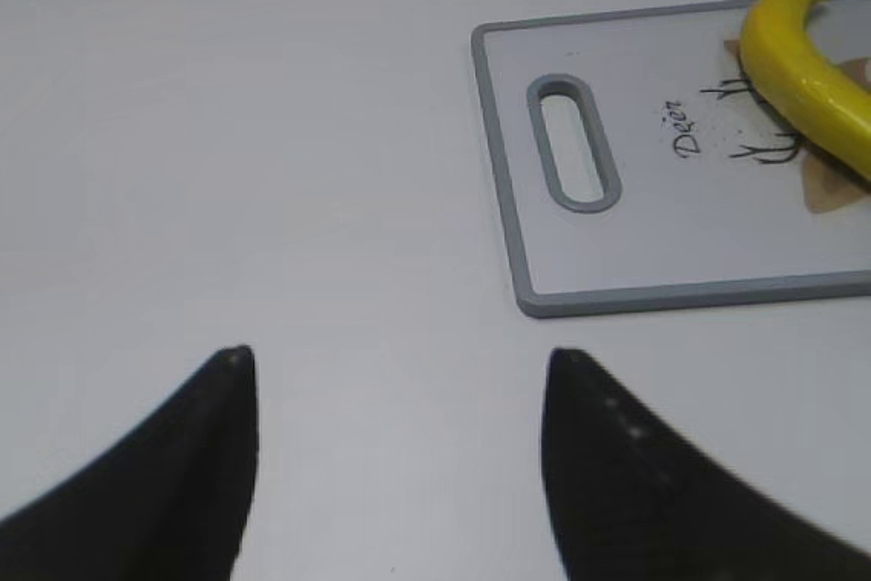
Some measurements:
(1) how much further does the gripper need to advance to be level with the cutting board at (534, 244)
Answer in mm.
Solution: About 264 millimeters.
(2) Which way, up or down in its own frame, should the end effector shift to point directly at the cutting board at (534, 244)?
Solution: Down.
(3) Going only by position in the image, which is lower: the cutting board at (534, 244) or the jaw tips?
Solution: The jaw tips.
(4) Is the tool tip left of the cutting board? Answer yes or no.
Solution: Yes.
